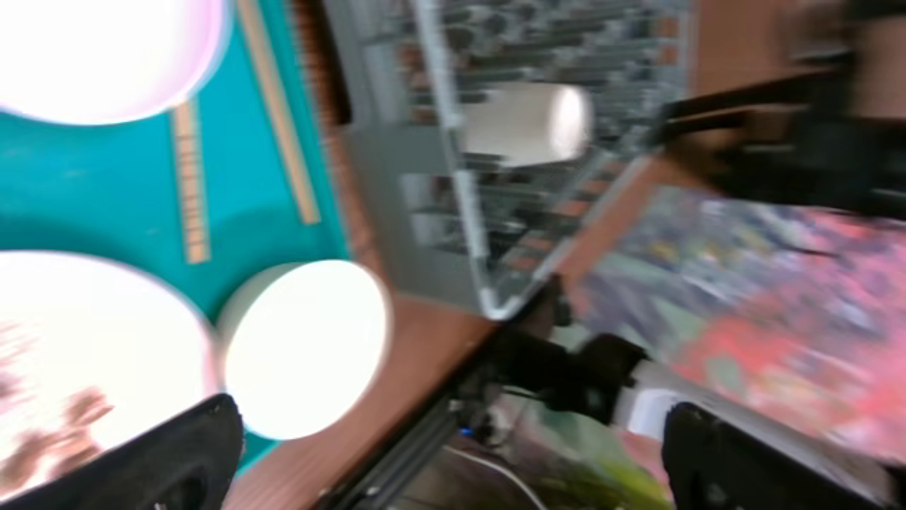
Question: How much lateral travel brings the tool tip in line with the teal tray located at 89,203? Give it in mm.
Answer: Estimate: 182 mm to the left.

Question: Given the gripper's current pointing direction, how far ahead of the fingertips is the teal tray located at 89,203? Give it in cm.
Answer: Roughly 15 cm.

